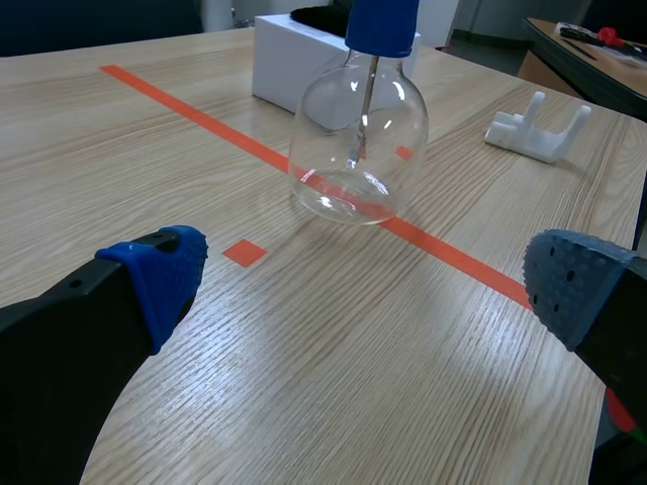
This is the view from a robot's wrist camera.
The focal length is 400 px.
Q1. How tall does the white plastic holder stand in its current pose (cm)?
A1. 3.6

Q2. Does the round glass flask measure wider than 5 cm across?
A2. Yes.

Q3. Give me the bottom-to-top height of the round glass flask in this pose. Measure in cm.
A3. 10.1

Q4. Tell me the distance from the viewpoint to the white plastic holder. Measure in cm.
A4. 41.1

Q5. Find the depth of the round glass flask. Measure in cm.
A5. 24.4

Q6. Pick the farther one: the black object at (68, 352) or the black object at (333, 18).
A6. black object at (333, 18)

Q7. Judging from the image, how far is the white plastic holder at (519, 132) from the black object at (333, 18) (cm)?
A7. 22.3

